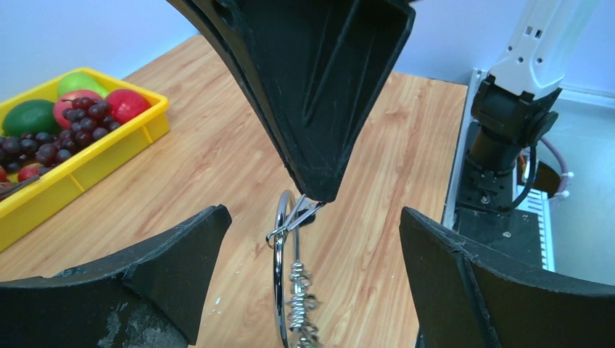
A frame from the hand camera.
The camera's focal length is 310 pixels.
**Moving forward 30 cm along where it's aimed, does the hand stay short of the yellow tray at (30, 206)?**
No

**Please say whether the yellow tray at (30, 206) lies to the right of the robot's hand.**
No

